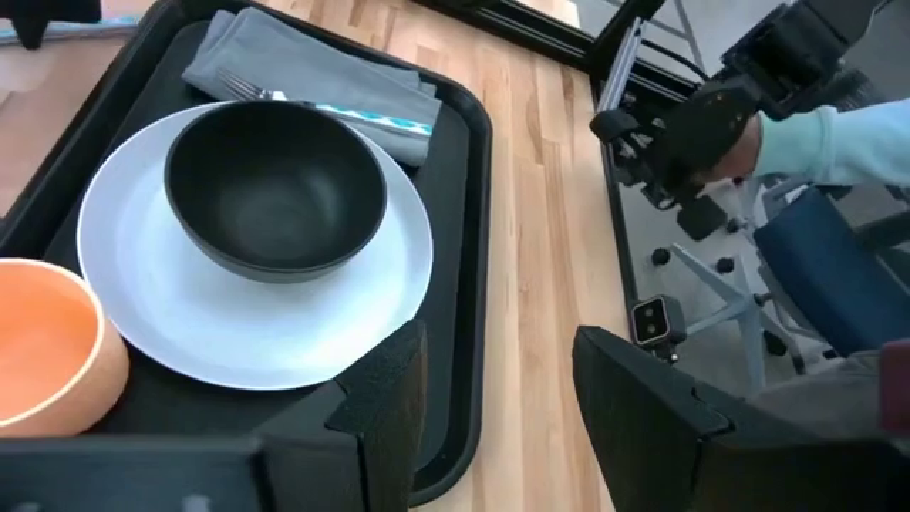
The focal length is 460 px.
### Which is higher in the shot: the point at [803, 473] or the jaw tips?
the jaw tips

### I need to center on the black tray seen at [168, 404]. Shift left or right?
left

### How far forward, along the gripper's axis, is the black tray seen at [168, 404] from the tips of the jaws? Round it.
0.16 m

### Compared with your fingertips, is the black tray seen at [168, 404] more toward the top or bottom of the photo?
bottom

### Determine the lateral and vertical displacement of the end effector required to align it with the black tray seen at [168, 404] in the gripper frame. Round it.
0.21 m left, 0.14 m down

